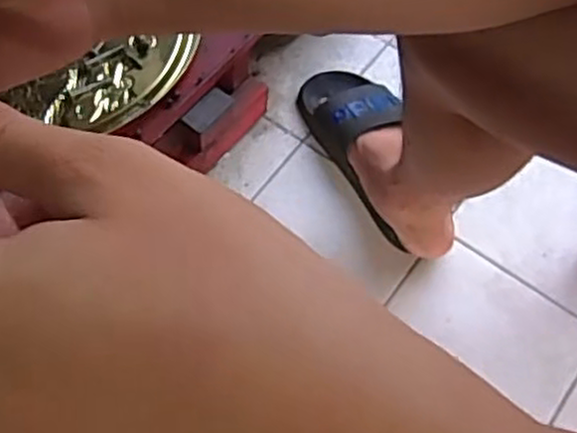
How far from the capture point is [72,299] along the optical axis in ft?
0.418

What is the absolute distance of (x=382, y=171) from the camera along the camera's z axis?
2.772 ft

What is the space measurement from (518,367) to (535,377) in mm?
19

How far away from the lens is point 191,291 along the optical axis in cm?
13.0

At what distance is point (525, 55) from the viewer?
1.292 ft

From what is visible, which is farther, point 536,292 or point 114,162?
point 536,292

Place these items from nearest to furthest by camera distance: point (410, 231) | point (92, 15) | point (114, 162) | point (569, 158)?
point (114, 162) → point (92, 15) → point (569, 158) → point (410, 231)

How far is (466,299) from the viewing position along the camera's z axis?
881mm

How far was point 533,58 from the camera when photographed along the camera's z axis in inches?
15.45

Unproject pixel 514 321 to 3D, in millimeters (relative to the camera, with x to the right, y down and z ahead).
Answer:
(249, 115, 877)

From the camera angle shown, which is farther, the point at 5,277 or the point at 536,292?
the point at 536,292

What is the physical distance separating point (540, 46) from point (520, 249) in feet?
1.801

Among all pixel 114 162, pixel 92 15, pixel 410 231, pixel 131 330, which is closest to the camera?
pixel 131 330

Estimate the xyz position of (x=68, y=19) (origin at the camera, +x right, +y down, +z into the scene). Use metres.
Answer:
(-0.078, -0.070, 0.248)

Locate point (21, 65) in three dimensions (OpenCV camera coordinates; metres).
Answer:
(-0.096, -0.054, 0.249)

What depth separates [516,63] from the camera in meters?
0.396

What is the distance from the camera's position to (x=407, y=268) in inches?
34.75

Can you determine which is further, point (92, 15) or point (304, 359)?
point (92, 15)

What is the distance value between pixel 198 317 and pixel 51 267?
2.9 centimetres

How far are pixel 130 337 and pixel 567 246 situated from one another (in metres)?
0.856

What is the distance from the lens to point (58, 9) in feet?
0.798

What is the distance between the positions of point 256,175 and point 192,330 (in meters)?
0.810

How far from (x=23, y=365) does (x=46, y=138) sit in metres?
0.051
